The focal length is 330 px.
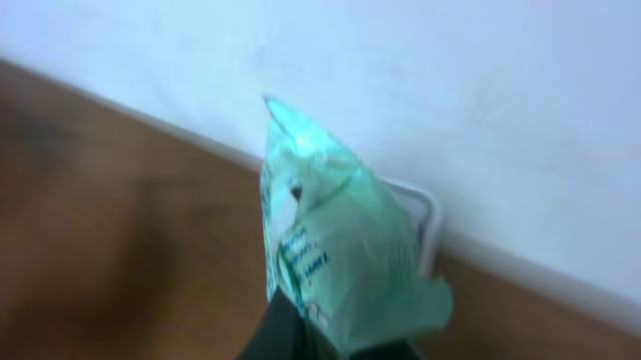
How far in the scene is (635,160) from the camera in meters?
0.230

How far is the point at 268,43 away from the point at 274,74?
3.0 cm

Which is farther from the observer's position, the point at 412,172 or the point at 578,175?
the point at 412,172

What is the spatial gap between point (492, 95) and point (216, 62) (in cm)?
26.4

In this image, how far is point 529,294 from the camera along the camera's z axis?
334mm

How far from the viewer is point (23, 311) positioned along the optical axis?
288 millimetres

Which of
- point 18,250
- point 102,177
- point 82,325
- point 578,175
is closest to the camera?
point 578,175

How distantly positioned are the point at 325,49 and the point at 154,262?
267mm

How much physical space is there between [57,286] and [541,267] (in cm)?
48.0

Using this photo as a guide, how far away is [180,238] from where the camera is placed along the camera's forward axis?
1.151ft

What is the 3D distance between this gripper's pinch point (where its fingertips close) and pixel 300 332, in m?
0.033

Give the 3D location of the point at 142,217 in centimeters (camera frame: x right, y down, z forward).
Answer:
(-19.8, 4.4, 36.6)

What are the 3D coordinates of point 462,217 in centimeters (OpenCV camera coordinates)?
(14.9, 4.0, 33.3)

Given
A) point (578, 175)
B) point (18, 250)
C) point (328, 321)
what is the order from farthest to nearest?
point (18, 250)
point (578, 175)
point (328, 321)

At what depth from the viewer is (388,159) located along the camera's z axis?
324 mm

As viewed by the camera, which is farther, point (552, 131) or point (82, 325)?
point (82, 325)

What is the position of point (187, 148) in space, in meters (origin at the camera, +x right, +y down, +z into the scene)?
(-0.180, -0.042, 0.449)

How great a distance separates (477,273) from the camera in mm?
347

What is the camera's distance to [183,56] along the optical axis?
35.7 cm

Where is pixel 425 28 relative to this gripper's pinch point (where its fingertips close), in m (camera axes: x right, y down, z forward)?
(0.078, -0.144, 0.140)

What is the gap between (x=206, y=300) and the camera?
30.7 centimetres

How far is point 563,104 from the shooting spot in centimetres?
22.7

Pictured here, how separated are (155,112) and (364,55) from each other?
0.319 m

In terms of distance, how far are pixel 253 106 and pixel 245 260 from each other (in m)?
0.166

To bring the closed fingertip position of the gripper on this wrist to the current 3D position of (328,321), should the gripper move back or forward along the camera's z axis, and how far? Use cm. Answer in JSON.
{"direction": "back", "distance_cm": 2.9}

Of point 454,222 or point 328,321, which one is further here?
point 454,222

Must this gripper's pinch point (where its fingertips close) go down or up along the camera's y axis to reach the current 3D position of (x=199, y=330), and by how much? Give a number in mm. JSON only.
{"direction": "down", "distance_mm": 101}
